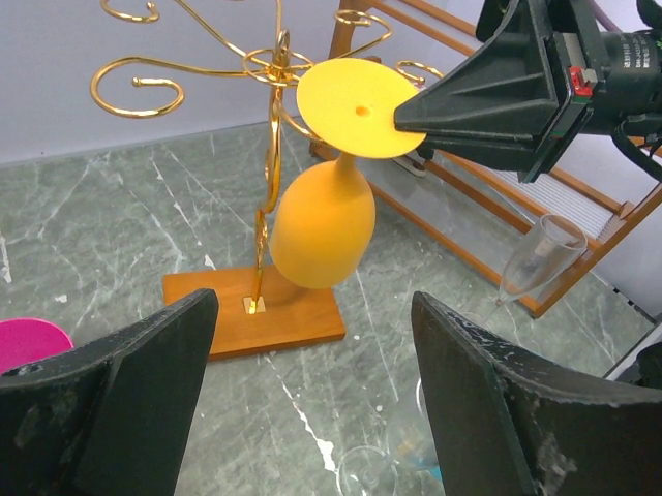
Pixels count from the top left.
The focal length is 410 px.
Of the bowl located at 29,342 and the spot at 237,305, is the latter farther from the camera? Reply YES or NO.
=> YES
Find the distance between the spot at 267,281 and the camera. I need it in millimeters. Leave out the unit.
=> 535
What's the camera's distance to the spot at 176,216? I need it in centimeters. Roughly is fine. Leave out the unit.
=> 60
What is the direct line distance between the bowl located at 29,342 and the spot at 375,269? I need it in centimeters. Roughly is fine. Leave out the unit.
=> 44
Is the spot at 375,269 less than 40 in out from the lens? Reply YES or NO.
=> YES
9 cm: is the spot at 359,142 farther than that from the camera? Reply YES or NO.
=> YES
